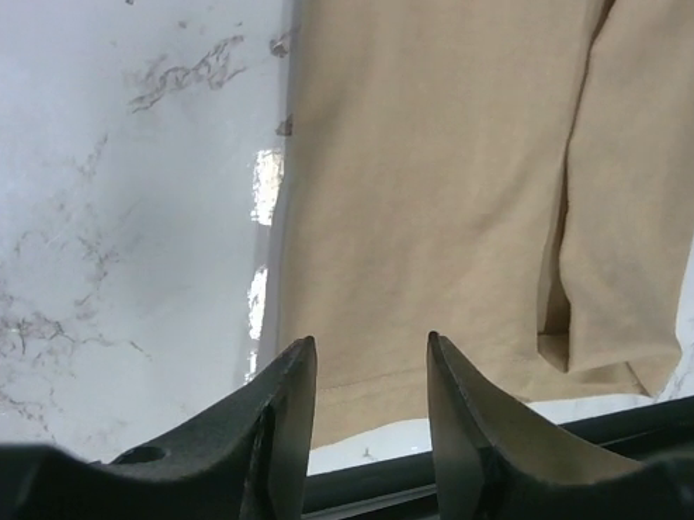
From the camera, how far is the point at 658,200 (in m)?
0.273

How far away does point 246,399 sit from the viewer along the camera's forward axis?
0.100 meters

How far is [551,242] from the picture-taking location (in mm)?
252

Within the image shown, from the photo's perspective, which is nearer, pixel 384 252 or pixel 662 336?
pixel 384 252

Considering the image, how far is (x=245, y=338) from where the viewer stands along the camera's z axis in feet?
0.657

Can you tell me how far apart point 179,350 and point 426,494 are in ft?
0.470

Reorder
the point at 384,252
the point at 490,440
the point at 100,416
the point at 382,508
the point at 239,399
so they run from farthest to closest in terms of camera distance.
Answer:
the point at 382,508 > the point at 384,252 > the point at 100,416 > the point at 239,399 > the point at 490,440

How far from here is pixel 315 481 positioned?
0.755ft

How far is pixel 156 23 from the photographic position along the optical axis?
0.545 feet

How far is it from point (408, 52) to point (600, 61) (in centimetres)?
9.7

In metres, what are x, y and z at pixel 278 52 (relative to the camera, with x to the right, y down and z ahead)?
(-0.022, -0.067, 0.182)

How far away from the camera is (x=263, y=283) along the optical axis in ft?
0.651

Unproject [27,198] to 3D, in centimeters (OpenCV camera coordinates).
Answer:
(-9.2, -1.7, 16.3)

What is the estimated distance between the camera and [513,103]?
0.224m

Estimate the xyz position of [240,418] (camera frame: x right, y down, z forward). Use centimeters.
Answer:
(-1.7, 2.6, 9.1)

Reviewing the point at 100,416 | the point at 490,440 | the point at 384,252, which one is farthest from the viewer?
the point at 384,252

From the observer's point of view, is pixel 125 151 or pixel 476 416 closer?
pixel 476 416

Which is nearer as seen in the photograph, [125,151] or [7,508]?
[7,508]

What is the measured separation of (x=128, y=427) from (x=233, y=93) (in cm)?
11.8

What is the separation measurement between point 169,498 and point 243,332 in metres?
0.156

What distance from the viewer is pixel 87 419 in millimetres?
184

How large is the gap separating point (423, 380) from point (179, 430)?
16.0cm

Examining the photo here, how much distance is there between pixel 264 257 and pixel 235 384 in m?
0.048
